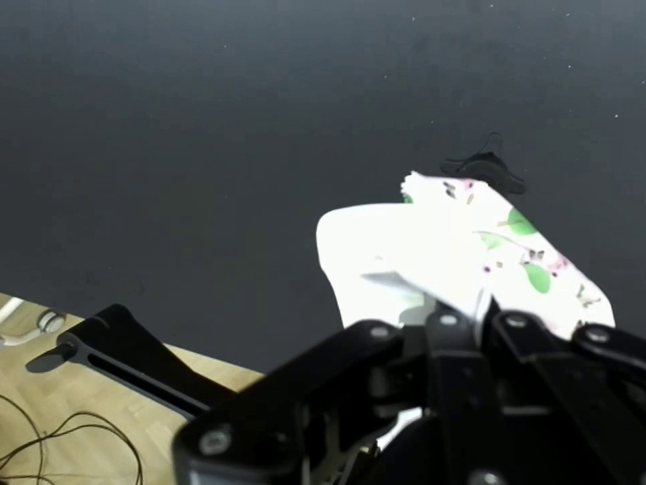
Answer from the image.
The floral cloth at (515,259) appears at a camera distance of 15.7 cm.
The estimated distance from the spot at pixel (136,122) to the floral cloth at (515,259) is 48.1 cm.
The camera sees the spot at pixel (136,122) at a depth of 54.2 cm.
The spot at pixel (616,60) and the spot at pixel (64,143) differ in depth, and the closer of them is the spot at pixel (616,60).
In this image, the depth of the spot at pixel (516,58) is roughly 40.6 cm.
Straight-line distance, the spot at pixel (126,76) to the spot at pixel (516,58): 38.7 cm.
The camera is separated from the spot at pixel (132,299) by 60.8 cm.
